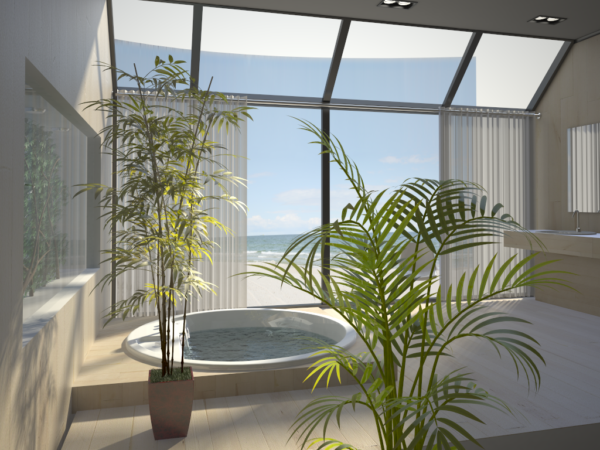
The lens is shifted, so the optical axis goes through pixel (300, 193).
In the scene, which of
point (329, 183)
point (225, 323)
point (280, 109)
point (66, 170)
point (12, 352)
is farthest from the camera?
point (280, 109)

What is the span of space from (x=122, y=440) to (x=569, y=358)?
2919 mm

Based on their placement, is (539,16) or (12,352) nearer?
(12,352)

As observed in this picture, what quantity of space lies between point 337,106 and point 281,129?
34.7 feet

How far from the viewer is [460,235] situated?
5.58 meters

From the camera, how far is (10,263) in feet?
5.15

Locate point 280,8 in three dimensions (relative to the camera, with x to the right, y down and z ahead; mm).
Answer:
(-170, -1604, 4489)

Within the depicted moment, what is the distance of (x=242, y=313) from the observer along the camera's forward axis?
4.43 m

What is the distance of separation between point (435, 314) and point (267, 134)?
11290 mm

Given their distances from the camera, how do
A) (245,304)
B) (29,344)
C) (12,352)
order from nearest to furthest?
(12,352) → (29,344) → (245,304)

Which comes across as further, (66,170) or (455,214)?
(455,214)

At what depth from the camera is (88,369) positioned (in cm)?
294

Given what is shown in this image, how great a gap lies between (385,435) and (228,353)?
2.27m

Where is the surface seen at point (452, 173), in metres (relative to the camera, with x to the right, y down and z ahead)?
(1.65, -0.22, 5.59)

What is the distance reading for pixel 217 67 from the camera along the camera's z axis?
1531 centimetres

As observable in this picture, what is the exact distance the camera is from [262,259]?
15.5 meters

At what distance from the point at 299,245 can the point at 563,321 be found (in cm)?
1128

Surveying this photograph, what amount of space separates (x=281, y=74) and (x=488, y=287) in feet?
37.4

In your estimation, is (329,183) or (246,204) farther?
(329,183)

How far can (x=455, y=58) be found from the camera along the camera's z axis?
51.9 feet

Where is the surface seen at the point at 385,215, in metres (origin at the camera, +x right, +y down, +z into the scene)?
(0.23, 0.06, 1.36)

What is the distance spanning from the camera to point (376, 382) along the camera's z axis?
1391 millimetres

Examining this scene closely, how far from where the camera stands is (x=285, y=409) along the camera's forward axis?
2682 mm
